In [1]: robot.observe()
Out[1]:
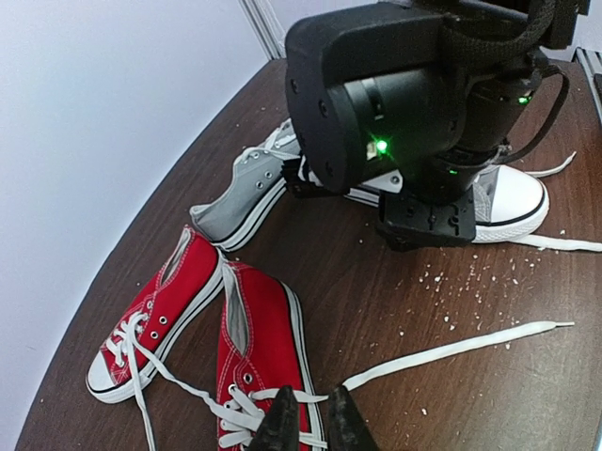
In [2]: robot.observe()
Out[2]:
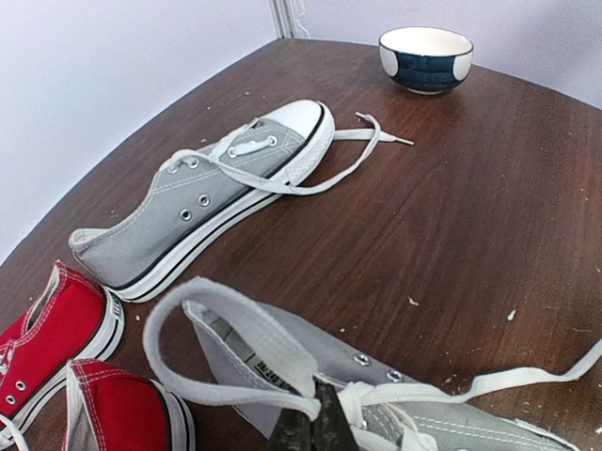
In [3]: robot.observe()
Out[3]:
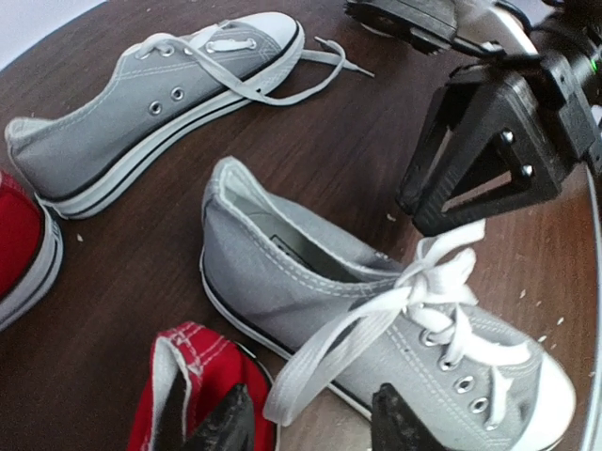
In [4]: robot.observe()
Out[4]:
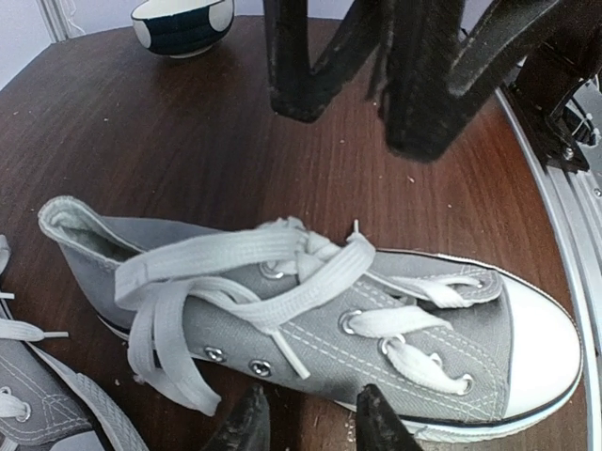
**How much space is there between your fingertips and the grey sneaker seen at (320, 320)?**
approx. 2.6cm

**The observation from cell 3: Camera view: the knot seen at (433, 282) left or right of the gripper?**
right

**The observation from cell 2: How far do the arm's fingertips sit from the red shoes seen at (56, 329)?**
approx. 19.2cm

